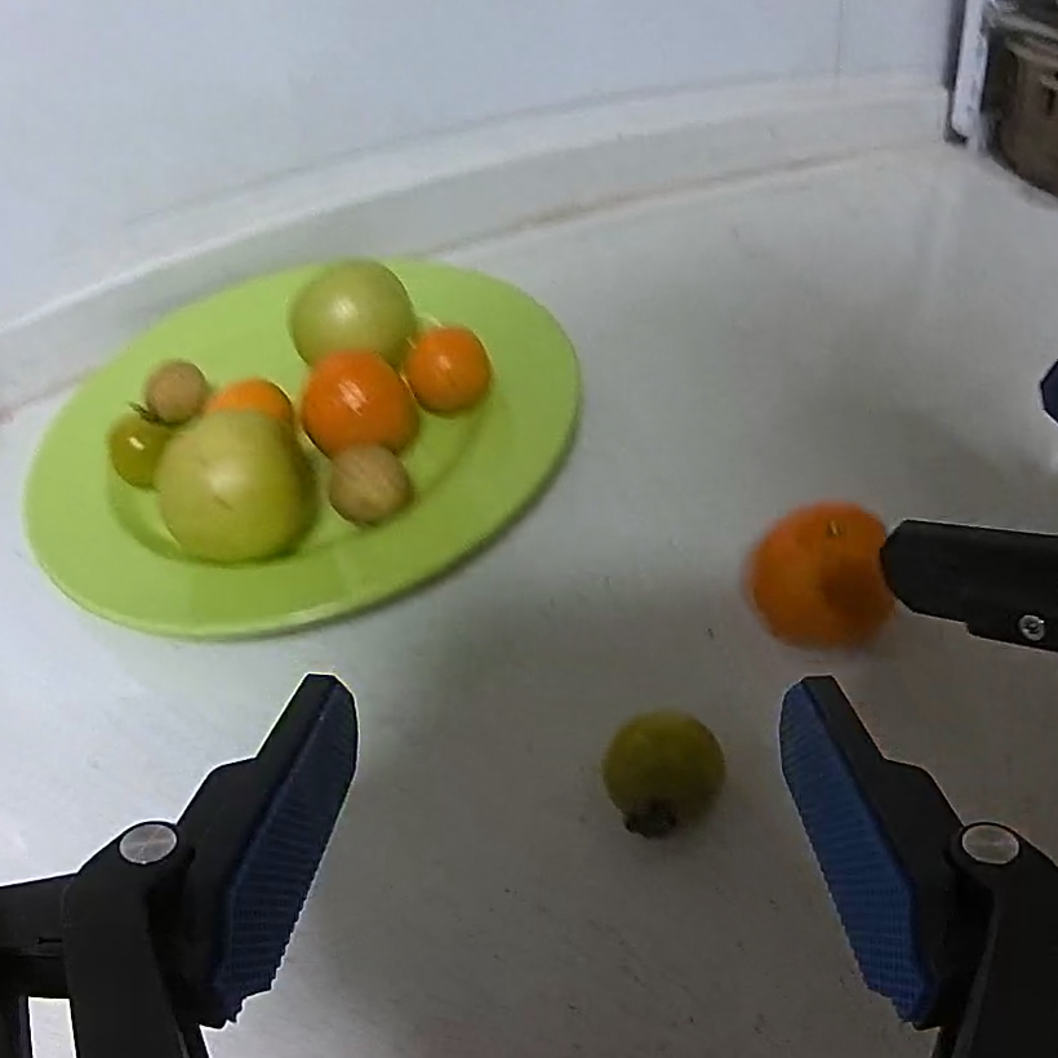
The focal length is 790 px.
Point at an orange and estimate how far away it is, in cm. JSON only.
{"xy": [817, 583], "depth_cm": 19.6}
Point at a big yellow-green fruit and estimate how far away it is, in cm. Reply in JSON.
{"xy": [236, 484], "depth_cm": 21.5}
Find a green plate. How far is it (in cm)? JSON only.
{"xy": [480, 466], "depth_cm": 25.9}
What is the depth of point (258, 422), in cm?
22.5
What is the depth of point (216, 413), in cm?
22.4
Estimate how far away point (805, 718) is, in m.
0.10
